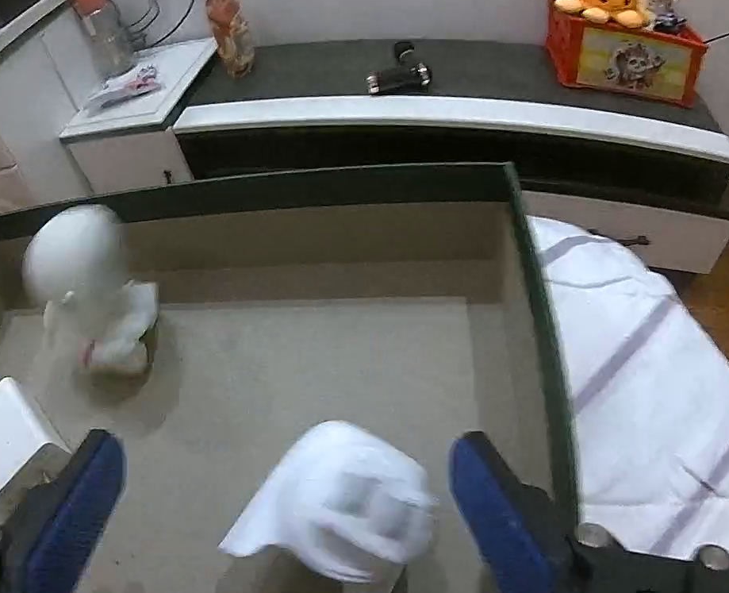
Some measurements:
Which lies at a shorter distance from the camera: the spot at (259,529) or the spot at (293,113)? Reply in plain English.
Looks like the spot at (259,529).

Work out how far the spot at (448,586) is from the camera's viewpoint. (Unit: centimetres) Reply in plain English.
14.4 cm or so.

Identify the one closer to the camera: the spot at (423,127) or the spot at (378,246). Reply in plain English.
The nearer one is the spot at (378,246).

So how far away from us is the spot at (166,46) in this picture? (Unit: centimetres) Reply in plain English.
109.5 cm from the camera.

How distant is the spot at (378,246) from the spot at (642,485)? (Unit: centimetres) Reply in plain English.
Roughly 14.9 cm.

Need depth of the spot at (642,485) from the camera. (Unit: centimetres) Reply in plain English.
15.6 cm from the camera.

